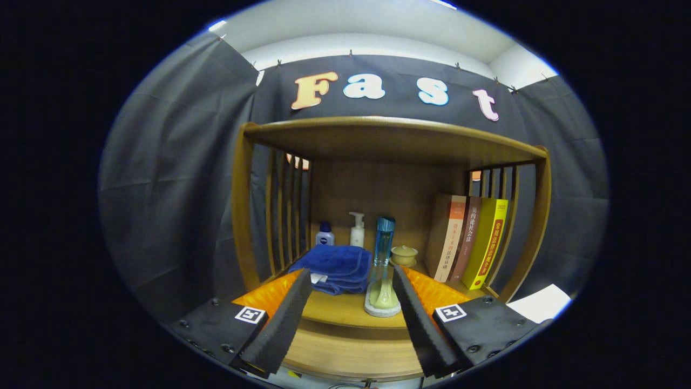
What distance separates the countertop at pixel (345, 308) from the camera?
Answer:
The depth is 0.309 m.
Less than 0.4 m between the lens and the spot at (434, 105)?
Answer:
No.
What's farther from the viewpoint: the spot at (475, 234) or the spot at (228, 178)?
Answer:
It would be the spot at (228, 178).
Which is closer to the camera if you compare the spot at (286, 243) and the spot at (452, 202)?
Answer:
The spot at (452, 202) is the nearer one.
